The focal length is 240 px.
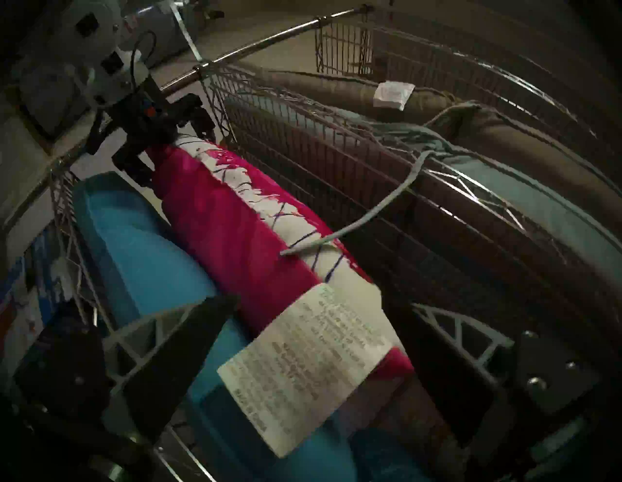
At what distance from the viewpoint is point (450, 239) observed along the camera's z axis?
0.316 meters

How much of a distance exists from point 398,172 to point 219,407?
0.314 metres

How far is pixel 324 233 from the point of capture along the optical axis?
9.27 inches

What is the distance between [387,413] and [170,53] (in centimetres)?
260.5

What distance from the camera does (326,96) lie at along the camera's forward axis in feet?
1.434

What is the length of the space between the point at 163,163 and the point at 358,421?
0.746 metres

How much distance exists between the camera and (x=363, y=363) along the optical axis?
134mm

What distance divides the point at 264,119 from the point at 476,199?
15.52 inches

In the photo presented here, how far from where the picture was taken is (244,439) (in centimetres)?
13.5

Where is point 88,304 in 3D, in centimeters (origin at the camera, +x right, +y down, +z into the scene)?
(-22.3, 7.0, 20.1)

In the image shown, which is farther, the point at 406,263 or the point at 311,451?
the point at 406,263

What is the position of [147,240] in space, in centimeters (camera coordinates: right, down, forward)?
(-17.6, 0.6, 24.2)

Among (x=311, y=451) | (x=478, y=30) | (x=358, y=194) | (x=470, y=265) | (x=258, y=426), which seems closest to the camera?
(x=258, y=426)

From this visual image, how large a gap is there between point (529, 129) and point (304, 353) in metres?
0.450

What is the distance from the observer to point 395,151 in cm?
27.2

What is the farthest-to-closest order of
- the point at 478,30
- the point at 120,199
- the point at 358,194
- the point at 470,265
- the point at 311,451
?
the point at 478,30
the point at 358,194
the point at 470,265
the point at 120,199
the point at 311,451

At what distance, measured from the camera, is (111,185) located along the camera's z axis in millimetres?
281

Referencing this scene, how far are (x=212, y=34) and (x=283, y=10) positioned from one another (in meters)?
0.884

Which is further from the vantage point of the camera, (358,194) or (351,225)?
(358,194)

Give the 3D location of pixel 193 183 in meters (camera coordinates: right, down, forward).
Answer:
(-0.138, -0.062, 0.275)

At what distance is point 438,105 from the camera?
35.0 cm

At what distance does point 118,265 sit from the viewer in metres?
0.200

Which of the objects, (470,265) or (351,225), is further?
(470,265)
